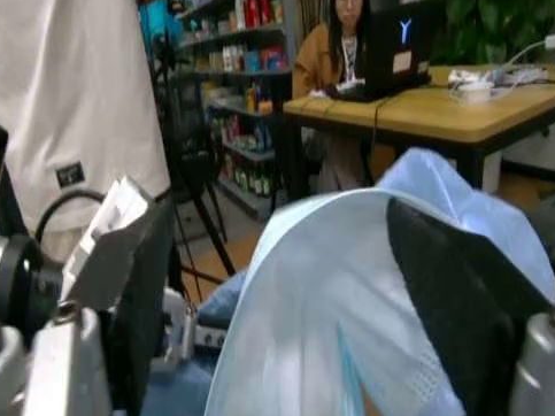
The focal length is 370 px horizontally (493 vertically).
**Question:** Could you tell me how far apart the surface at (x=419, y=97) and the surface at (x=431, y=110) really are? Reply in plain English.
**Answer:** It's about 19.6 centimetres.

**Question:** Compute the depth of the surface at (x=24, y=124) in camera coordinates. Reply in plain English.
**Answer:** Roughly 63.5 centimetres.

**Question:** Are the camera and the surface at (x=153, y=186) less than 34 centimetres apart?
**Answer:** No.

